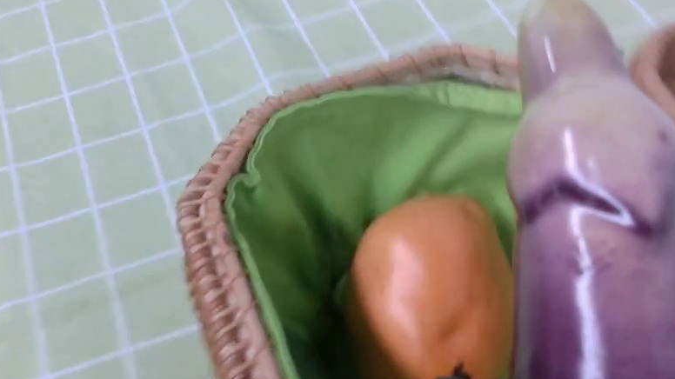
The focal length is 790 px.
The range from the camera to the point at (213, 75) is 52.8 cm.
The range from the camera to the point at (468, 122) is 31.2 cm.
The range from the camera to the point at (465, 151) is 31.0 cm.
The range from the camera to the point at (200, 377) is 38.1 cm.
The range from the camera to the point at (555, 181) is 10.3 cm.
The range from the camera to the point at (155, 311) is 40.9 cm.
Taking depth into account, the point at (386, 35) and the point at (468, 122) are 23.9 cm apart.
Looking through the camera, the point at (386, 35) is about 53.8 cm away.
